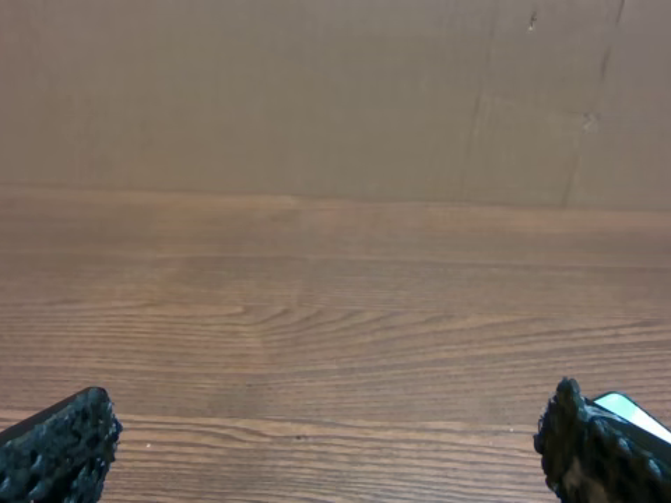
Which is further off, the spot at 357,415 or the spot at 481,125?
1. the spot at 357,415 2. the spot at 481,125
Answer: 2
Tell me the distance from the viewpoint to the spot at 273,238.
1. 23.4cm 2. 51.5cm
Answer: 2
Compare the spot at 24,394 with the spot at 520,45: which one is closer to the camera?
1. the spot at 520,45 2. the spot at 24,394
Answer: 2
